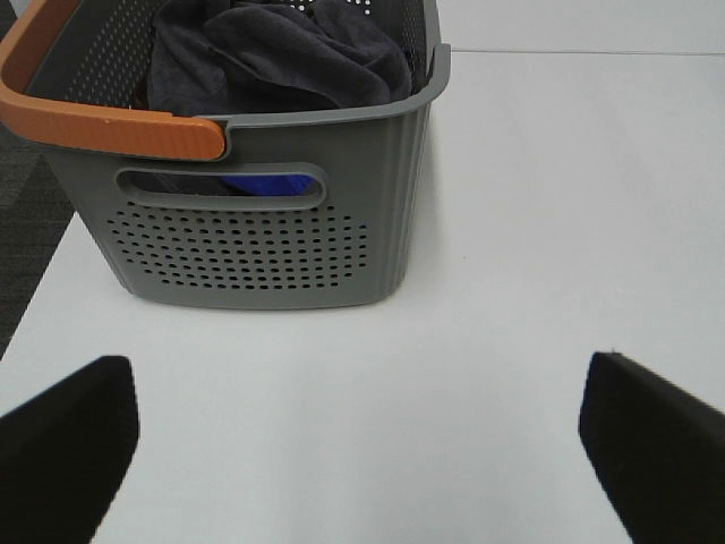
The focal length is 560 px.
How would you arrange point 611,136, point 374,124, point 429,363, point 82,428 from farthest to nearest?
point 611,136 > point 429,363 > point 374,124 > point 82,428

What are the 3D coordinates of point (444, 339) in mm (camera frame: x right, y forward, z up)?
(63, 420, -69)

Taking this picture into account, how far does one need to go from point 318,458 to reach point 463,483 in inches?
3.64

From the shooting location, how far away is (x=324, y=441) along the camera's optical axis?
36.8 centimetres

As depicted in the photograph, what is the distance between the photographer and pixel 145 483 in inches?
13.81

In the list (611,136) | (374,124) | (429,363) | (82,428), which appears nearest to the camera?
(82,428)

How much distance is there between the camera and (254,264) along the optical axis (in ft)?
1.27

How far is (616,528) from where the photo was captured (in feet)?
1.09

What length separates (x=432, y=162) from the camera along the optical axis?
21.80 inches

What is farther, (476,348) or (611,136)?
(611,136)

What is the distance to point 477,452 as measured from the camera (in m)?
0.36

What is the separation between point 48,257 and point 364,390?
1.32 meters

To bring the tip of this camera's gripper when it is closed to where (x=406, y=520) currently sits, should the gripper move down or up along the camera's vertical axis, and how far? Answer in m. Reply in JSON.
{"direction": "down", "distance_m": 0.132}

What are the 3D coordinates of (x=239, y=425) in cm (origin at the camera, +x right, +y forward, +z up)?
(-8.1, 37.6, -11.9)

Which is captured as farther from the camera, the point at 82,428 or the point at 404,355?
the point at 404,355

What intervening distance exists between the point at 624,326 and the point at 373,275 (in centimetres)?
19.6

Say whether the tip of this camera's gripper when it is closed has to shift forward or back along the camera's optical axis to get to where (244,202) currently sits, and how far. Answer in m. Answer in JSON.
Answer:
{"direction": "forward", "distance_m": 0.218}

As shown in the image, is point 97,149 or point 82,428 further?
point 97,149

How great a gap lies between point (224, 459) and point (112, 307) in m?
0.16

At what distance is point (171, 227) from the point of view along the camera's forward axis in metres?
0.36

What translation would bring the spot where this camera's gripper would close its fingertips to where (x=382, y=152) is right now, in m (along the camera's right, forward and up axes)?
(0.012, 0.194, 0.085)

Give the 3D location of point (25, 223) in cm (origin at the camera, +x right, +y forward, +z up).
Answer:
(-90.5, 152.5, 6.4)

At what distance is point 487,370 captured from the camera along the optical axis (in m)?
0.40

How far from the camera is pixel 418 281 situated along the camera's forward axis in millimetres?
456

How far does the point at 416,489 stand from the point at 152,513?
0.16 m

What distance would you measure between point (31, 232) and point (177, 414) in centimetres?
135.8

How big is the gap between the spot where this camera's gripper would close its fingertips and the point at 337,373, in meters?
0.29
